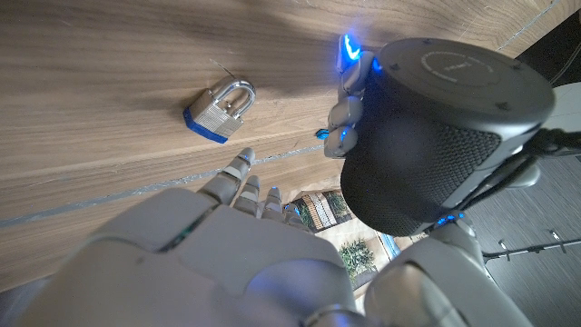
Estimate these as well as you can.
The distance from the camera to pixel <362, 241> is 706 mm.
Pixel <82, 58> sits 139 mm from the camera.
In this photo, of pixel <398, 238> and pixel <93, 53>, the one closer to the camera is pixel <93, 53>.
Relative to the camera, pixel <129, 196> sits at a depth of 293 mm.
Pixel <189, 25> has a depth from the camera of 152 mm.
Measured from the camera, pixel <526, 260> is 1689 mm away.
